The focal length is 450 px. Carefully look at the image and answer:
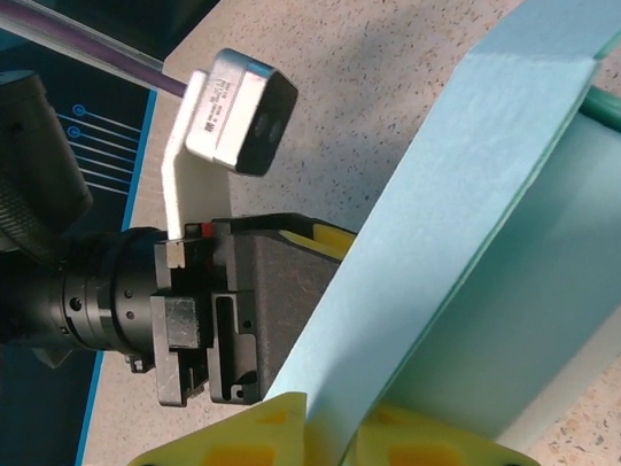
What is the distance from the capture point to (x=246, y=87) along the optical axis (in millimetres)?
170

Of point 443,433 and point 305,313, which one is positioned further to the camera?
point 305,313

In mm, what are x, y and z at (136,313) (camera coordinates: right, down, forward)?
(-71, 33, 183)

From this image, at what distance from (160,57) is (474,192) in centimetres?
79.7

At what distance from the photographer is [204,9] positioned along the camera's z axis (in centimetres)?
63.1

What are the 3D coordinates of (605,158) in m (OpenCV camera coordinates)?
(0.057, -0.014, 0.085)

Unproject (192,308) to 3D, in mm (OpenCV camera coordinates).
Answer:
(-40, 26, 153)

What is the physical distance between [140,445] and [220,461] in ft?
1.494

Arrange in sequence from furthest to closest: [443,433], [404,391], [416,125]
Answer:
[416,125]
[404,391]
[443,433]

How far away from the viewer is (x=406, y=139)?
25.3 cm

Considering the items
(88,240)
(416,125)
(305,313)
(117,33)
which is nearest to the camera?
(305,313)

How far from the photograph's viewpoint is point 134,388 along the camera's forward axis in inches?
19.88

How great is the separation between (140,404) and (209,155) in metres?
0.399

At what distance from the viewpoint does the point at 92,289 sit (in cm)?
18.8

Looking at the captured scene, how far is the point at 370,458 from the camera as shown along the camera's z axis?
0.210ft

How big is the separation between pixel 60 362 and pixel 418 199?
20.3 centimetres

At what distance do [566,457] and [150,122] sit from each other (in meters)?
0.689

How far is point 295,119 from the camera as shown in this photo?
35.5 cm

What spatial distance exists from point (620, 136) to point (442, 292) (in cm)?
4.8

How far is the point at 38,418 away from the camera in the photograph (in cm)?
64.8

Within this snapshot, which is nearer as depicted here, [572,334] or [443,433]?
[443,433]

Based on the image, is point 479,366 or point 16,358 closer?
point 479,366

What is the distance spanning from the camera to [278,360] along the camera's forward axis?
148 mm
